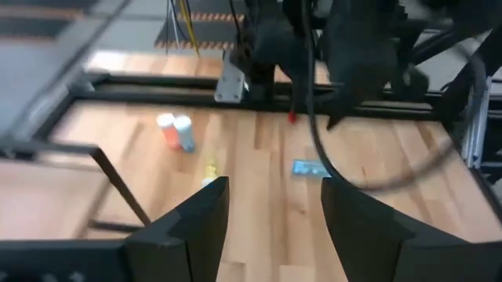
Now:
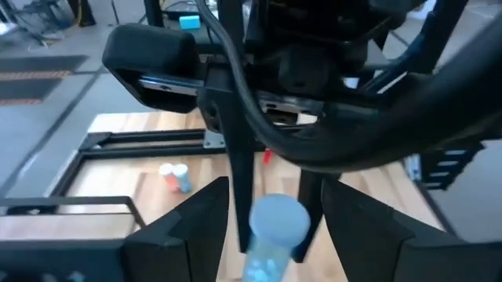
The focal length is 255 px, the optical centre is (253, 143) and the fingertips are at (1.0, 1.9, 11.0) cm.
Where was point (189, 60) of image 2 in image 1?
out of view
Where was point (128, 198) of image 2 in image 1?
[99, 151]
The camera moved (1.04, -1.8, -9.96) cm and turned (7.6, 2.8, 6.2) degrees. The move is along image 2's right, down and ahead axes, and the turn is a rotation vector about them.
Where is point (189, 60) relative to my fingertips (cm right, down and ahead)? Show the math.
In image 1: out of view, so can't triangulate
Estimated depth ~ 12.4 cm
Right of the camera = (x - centre x) * depth / focal length = (189 - 253) * 12.4 / 255 = -3.1 cm
Down from the camera = (y - centre y) * depth / focal length = (60 - 143) * 12.4 / 255 = -4.0 cm
Offset = (right, down, depth) - fingertips = (-3.1, -4.0, 12.4) - (1.0, 1.9, 11.0) = (-4.1, -5.9, 1.4) cm
Between the fingers? no
